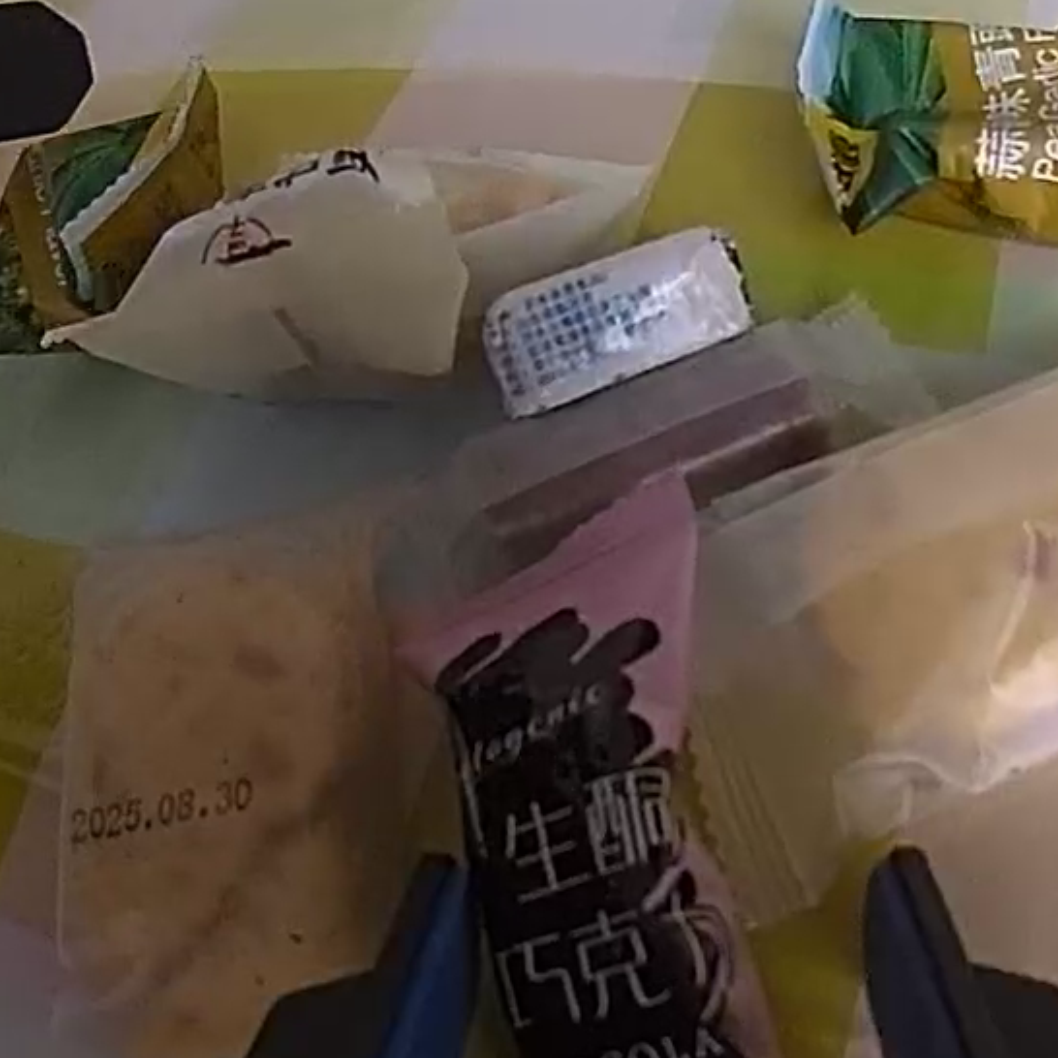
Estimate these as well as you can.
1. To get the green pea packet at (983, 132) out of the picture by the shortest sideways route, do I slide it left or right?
Right
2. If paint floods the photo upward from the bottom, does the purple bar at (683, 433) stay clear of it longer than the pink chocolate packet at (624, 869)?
Yes
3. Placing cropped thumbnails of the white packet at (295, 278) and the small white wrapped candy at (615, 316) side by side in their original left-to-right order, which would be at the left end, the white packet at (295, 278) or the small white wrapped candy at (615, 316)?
The white packet
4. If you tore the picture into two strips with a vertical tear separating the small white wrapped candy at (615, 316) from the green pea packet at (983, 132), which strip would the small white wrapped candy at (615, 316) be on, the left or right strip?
Left
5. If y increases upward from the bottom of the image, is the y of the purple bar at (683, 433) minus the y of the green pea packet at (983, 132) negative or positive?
Negative
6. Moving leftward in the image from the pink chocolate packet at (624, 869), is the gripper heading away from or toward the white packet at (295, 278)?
Toward
